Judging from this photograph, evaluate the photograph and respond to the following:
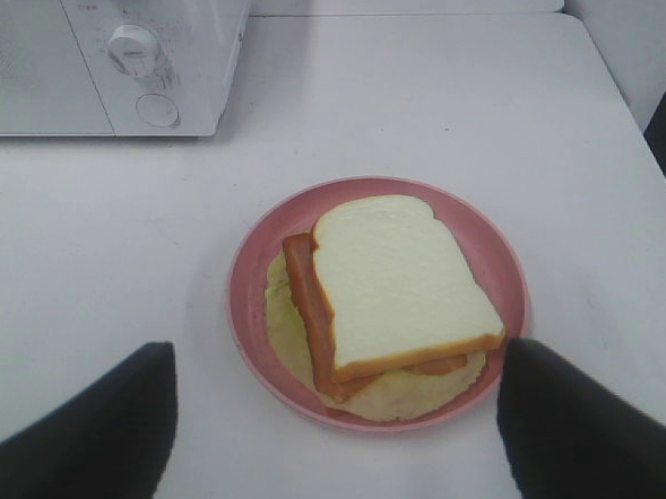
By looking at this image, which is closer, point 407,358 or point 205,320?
point 407,358

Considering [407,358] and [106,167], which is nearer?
[407,358]

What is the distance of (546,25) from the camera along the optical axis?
2.186ft

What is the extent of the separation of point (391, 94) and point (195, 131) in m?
0.207

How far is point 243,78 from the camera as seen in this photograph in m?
0.610

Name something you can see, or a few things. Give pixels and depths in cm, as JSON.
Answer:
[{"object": "sandwich", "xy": [400, 283], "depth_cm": 37.1}, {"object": "microwave", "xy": [147, 53], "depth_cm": 43.9}]

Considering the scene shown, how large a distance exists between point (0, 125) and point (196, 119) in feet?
0.590

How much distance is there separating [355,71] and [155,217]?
27.5cm

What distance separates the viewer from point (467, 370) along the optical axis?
0.365 meters

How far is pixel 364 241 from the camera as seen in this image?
0.394 m

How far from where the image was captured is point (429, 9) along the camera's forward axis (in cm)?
69.2

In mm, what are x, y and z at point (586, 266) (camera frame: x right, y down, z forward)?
(196, 13, 440)

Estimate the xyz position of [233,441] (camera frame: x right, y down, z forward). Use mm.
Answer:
(-62, 121, 360)

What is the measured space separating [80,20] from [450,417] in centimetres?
39.5

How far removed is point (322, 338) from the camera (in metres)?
0.357

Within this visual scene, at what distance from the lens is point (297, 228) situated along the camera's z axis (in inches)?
17.68

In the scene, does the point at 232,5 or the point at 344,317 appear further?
the point at 232,5

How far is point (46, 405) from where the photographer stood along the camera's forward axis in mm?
379
